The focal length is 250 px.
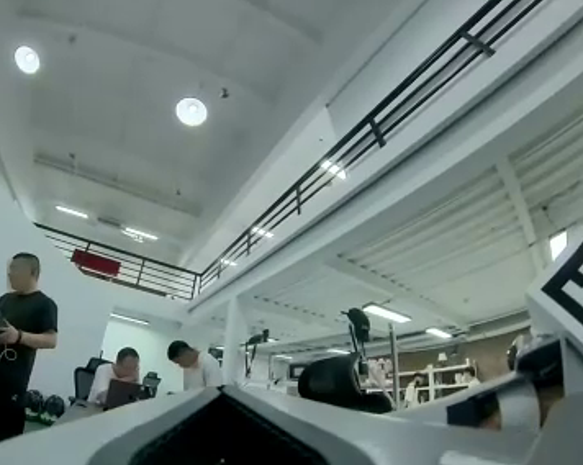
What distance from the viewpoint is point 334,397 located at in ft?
2.440

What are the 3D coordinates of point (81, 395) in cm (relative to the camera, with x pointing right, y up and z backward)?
(-172.3, -139.7, -130.3)

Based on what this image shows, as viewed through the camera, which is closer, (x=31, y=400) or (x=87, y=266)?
(x=31, y=400)

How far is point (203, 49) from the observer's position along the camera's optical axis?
3.211 m

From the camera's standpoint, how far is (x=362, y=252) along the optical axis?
9.649 ft

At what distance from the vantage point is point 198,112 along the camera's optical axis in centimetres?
344.3

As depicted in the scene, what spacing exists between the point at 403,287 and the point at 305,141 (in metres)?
2.725

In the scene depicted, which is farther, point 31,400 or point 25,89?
point 25,89

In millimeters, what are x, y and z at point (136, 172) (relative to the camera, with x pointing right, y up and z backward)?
(-3215, 1414, -4607)

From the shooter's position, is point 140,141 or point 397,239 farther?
point 140,141

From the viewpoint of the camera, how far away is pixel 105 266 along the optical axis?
4.017 meters

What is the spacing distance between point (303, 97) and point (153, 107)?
2496 millimetres

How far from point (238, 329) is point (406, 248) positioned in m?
2.304

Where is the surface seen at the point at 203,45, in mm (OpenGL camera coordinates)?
(-1085, 2846, -3159)

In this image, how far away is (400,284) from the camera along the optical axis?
11.779ft

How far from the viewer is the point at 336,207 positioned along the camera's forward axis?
2.409m

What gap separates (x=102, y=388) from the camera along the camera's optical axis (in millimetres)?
1222

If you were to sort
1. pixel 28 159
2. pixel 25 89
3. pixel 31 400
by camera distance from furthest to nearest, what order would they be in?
pixel 28 159
pixel 25 89
pixel 31 400

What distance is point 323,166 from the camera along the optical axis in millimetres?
3189

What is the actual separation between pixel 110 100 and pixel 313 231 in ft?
13.369

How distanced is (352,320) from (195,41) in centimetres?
409.0

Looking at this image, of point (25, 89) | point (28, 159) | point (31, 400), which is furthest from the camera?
point (28, 159)

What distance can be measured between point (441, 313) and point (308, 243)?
338.0cm
